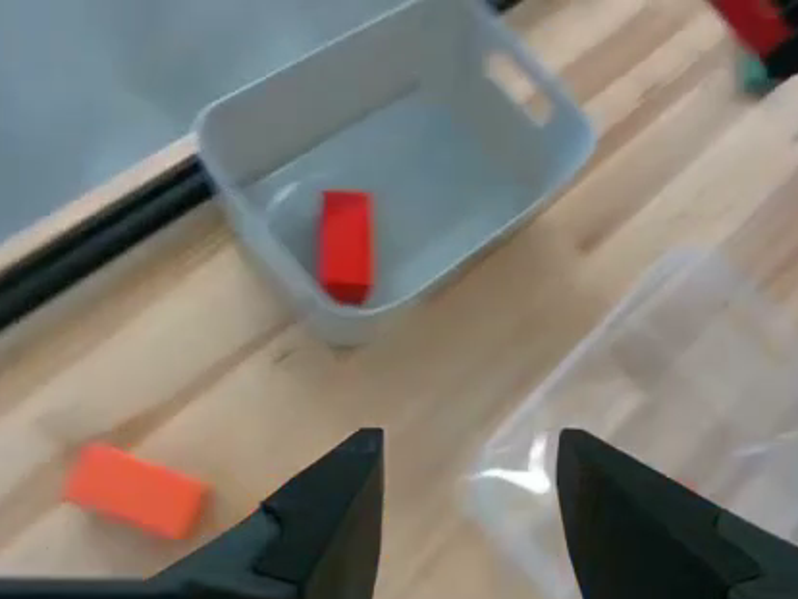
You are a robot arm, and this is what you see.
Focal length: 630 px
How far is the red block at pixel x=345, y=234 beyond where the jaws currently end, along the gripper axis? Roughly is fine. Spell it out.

twenty-seven centimetres

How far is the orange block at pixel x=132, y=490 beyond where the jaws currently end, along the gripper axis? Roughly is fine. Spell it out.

sixteen centimetres

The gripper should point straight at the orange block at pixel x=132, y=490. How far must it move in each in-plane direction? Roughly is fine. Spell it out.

left: fifteen centimetres; down: eleven centimetres

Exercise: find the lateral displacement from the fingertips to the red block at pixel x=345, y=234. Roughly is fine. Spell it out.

left: six centimetres

